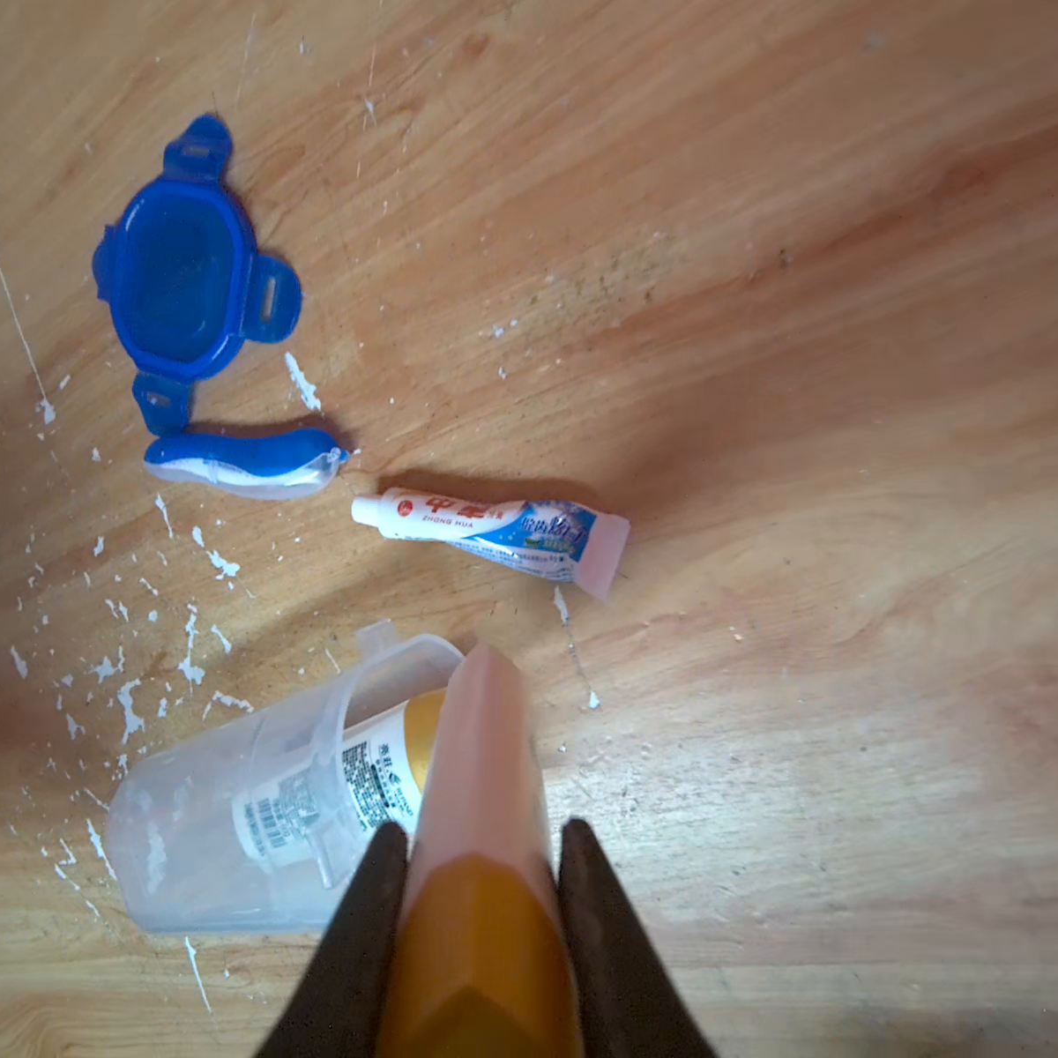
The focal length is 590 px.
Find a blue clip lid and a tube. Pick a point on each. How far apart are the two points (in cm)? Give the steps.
Blue clip lid: at (189, 288), depth ≈ 26.6 cm
Tube: at (560, 541), depth ≈ 19.7 cm
Difference in the image plane ≈ 18.8 cm
Depth difference = 26.6 − 19.7 = 6.9 cm
Total distance = √(difference in the image plane² + depth difference²) = √(18.8² + 6.9²) = 20.0 cm
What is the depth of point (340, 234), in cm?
24.1
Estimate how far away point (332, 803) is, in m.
0.18
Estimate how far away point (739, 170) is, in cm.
18.2
